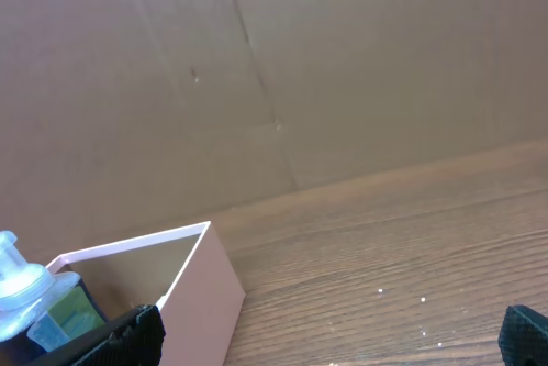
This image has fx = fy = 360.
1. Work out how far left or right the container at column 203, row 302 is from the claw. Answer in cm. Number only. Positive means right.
-11.4
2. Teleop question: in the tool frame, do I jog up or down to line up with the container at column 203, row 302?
down
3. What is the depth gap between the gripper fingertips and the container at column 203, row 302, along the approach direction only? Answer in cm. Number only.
18.4
